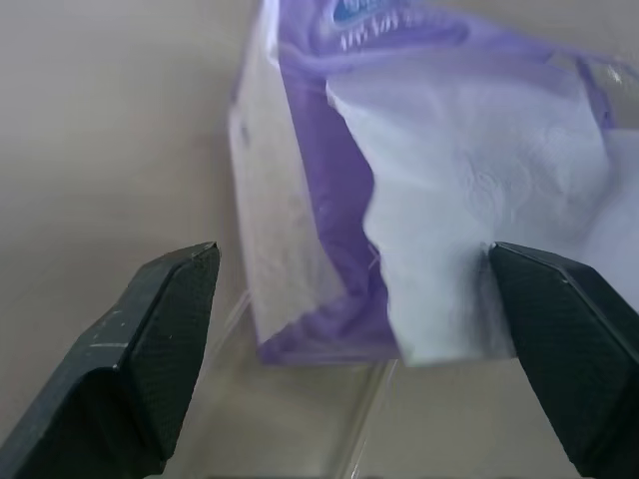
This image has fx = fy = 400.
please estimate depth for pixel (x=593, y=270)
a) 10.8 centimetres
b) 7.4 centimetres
b)
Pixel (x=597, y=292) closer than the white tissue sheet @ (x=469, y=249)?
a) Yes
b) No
a)
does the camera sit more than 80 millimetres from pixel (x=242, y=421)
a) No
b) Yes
b)
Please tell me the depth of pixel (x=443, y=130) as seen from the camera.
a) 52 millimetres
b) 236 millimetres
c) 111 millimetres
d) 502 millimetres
c)
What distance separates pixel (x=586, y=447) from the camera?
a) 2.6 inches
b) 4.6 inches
a)
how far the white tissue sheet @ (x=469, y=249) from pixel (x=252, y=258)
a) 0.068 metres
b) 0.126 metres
a)
